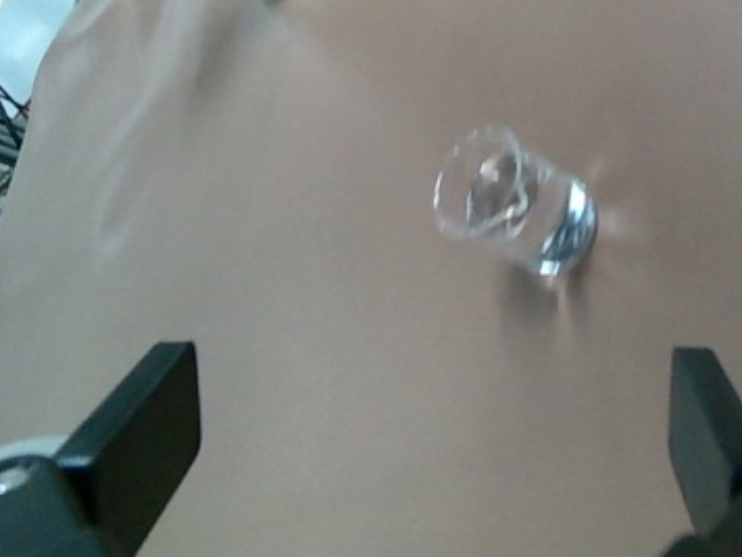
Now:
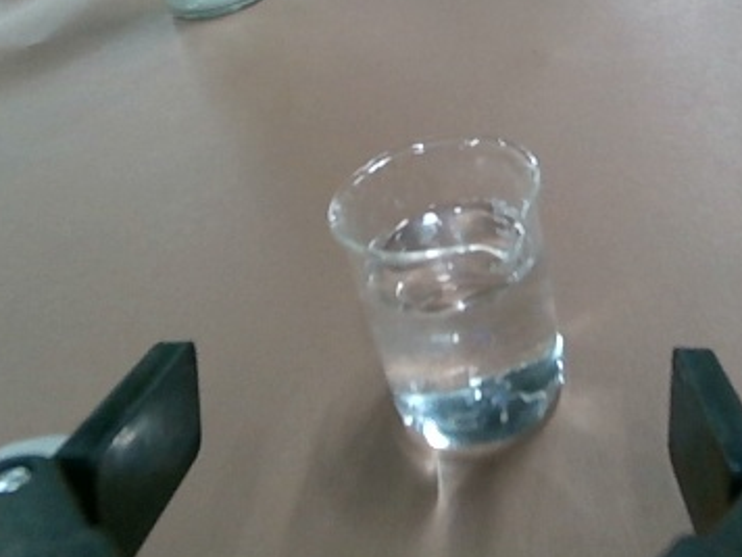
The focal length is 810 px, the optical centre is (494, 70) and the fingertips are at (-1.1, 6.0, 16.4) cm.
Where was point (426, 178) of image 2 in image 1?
[468, 167]
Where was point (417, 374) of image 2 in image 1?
[522, 253]
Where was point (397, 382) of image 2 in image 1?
[516, 259]
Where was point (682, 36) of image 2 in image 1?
out of view
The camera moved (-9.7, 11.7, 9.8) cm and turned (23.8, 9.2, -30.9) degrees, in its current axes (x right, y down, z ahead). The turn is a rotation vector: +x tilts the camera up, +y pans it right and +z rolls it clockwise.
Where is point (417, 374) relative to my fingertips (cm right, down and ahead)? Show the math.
Match in image 1: (522, 253)
Lens distortion: small
Corrected for the turn = (522, 253) rotated by (-23.8, -9.2, 30.9) degrees = (163, 604)
Disparity in x = 163 - 417 = -254 px
Pixels from centre = 163 - 494 = -331 px
Depth = (focal length × move right - pixels from centre × move ahead) / disparity = (810 × (-9.7) - (-331) × 9.8) / (-254) = (-7857 - (-3243.8)) / (-254) = -4613.2 / (-254) = 18.2 cm
Right of the camera = (x - centre x) × depth / focal length = (417 - 494) × 18.2 / 810 = -1.7 cm
Down from the camera = (y - centre y) × depth / focal length = (374 - 70) × 18.2 / 810 = 6.8 cm
Offset = (right, down, depth) - fingertips = (-1.7, 6.8, 18.2) - (-1.1, 6.0, 16.4) = (-0.6, 0.8, 1.8) cm
Between the fingers? no
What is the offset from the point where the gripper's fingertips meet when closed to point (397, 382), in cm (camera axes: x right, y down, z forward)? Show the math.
Match in image 1: (516, 259)
Lens distortion: small
Corrected for the turn = (516, 259) rotated by (-23.8, -9.2, 30.9) degrees = (152, 609)
Disparity in x = 152 - 397 = -245 px
Pixels from centre = 152 - 494 = -342 px
Depth = (focal length × move right - pixels from centre × move ahead) / disparity = (810 × (-9.7) - (-342) × 9.8) / (-245) = (-7857 - (-3351.6)) / (-245) = -4505.4 / (-245) = 18.4 cm
Right of the camera = (x - centre x) × depth / focal length = (397 - 494) × 18.4 / 810 = -2.2 cm
Down from the camera = (y - centre y) × depth / focal length = (382 - 70) × 18.4 / 810 = 7.1 cm
Offset = (right, down, depth) - fingertips = (-2.2, 7.1, 18.4) - (-1.1, 6.0, 16.4) = (-1.1, 1.1, 2.0) cm
Between the fingers? no
